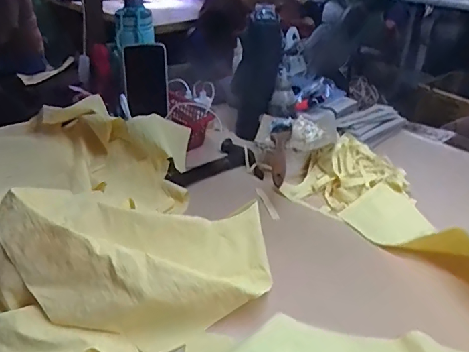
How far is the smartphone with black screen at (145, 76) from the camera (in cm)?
81.4
